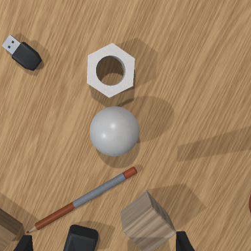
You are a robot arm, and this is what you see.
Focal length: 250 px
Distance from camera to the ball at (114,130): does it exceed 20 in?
No
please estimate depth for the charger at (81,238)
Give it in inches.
9.1 in, roughly.
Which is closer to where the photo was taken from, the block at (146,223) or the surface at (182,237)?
That would be the surface at (182,237).
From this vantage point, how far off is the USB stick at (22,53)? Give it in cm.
Roughly 20.5 cm.
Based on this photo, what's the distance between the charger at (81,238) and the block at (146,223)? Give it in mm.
That's roughly 66 mm.
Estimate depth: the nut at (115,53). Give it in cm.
About 20.0 cm.
